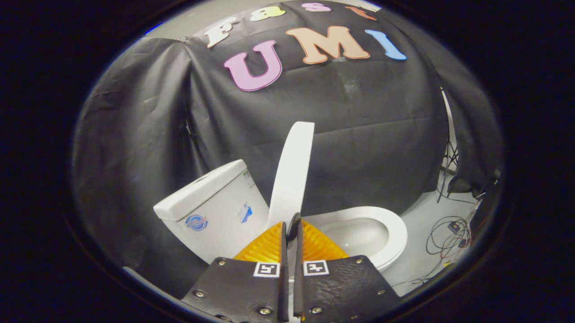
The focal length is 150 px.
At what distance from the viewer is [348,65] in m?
0.452

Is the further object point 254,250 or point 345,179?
point 345,179

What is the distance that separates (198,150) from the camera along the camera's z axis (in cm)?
61.9

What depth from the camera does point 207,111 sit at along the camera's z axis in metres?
0.600

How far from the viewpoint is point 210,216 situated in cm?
25.1

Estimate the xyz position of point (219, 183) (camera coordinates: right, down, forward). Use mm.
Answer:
(-168, 44, 313)

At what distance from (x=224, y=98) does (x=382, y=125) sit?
2.476 feet

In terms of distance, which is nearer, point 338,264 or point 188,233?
point 338,264

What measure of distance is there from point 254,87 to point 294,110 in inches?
9.13

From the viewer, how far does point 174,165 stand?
46.8cm

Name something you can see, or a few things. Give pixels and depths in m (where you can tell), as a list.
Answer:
- tank [213,206]: 0.270 m
- toilet lid [292,170]
- pale floor [417,264]
- open seat [386,233]

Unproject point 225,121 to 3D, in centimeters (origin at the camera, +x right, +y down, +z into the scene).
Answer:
(-32.5, -25.8, 64.3)

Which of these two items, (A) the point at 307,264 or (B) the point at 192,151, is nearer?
(A) the point at 307,264

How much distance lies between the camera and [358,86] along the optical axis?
1.600 ft

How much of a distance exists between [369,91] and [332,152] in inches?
14.18

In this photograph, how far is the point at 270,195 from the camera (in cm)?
75.4

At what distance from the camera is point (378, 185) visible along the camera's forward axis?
62.2 centimetres

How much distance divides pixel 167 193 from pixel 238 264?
0.562 m
